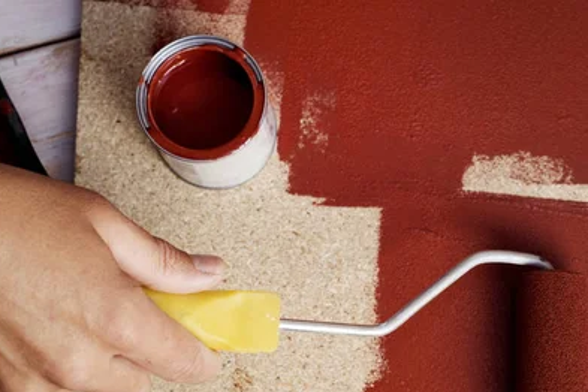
[request] how wide the open paint can at (208, 111) is in inches?
[reply] 3.0 in
[request] how wide the yellow roller handle at (226, 317) is in inches?
[reply] 1.1 in
[request] how wide the paint can rim at (232, 142) is in inches?
[reply] 2.5 in
